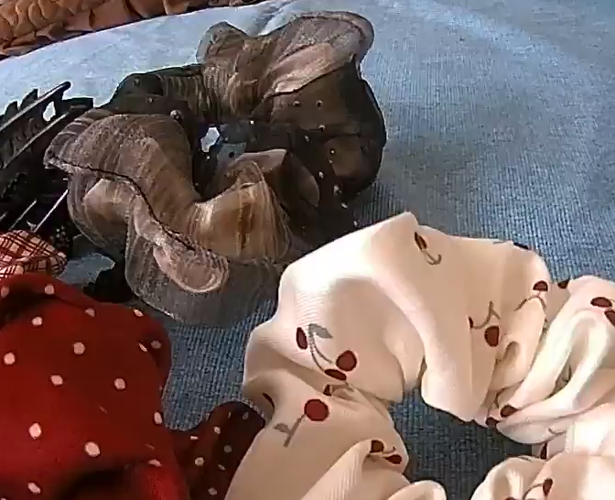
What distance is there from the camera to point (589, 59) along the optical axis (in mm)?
299

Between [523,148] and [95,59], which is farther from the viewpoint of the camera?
[95,59]

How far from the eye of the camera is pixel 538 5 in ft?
1.216

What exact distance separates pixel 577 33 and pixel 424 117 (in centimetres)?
17.3

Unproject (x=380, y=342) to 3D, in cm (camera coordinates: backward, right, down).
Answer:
(-10.0, 1.3, 1.7)

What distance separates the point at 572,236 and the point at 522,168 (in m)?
0.044

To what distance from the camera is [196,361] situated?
0.160 m

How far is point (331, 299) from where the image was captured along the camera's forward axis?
101 millimetres

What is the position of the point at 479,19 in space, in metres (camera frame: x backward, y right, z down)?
(-0.353, 0.107, -0.163)

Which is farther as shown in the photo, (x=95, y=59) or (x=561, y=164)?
(x=95, y=59)

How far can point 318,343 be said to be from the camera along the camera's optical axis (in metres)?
0.101

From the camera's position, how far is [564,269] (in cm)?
16.9

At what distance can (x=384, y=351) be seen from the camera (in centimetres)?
10.0

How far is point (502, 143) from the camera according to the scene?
9.00 inches

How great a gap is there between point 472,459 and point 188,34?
1.105ft

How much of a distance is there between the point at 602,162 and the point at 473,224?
0.252 ft

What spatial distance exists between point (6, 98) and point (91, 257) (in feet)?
0.762

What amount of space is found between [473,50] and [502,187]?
14.3 cm

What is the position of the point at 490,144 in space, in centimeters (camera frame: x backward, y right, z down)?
(-22.8, 7.5, -4.7)

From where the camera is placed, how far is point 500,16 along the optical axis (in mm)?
358
